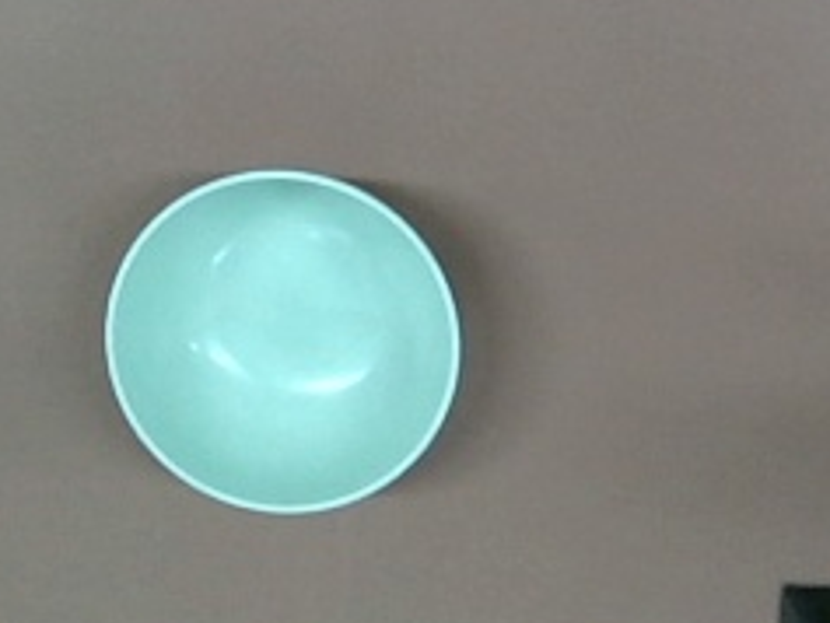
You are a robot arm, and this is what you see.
Hey, how wide's the green bowl in millimetres? Number only.
137
